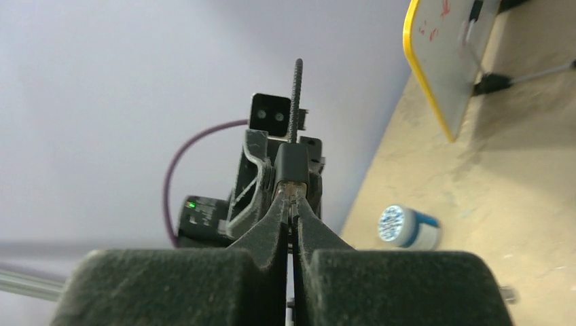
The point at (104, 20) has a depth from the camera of 24 in.
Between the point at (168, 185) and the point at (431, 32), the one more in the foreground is the point at (431, 32).
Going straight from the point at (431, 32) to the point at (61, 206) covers 32 in.
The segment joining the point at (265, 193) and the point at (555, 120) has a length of 15 in.
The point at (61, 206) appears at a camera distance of 26 in.
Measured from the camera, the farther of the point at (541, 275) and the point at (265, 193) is the point at (541, 275).
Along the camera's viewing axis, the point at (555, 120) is 14 in out.
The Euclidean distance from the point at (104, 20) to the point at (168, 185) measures 14 in.
